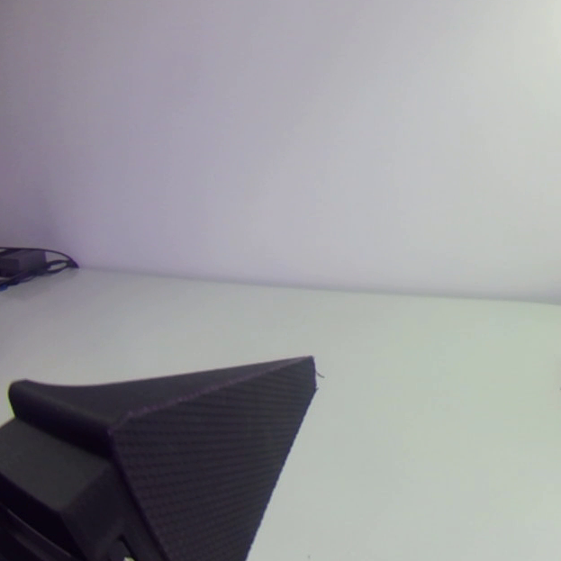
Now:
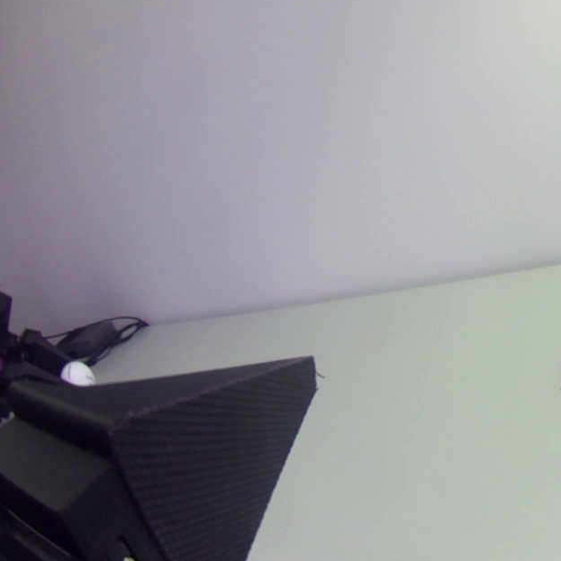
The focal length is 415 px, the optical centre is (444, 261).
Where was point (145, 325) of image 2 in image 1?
[74, 265]
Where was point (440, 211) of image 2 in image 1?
[390, 219]
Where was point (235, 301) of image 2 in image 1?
[167, 264]
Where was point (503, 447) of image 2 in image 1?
[408, 431]
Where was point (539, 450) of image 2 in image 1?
[447, 440]
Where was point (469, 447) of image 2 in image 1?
[370, 425]
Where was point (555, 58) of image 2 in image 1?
[533, 98]
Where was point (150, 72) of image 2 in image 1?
[162, 18]
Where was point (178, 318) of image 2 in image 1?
[108, 267]
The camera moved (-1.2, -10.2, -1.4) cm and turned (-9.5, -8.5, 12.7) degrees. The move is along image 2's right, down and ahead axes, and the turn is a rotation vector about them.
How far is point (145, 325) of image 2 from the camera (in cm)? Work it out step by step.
Match in image 1: (74, 265)
Lens distortion: too large to triangulate
Depth: about 95.5 cm
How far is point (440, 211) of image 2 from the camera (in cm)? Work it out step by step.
Match in image 1: (390, 219)
Lens distortion: small
With the camera's turn undone = (390, 219) rotated by (9.5, 8.5, -12.7) degrees = (435, 155)
Shift in y = 155 - 211 = -56 px
Pixels from centre = 155 - 261 = -106 px
Depth = (focal length * move down - pixels from centre * move ahead) / shift = (415 * (-10.2) - (-106) * (-1.4)) / (-56) = (-4233 - 148.4) / (-56) = -4381.4 / (-56) = 78.2 cm
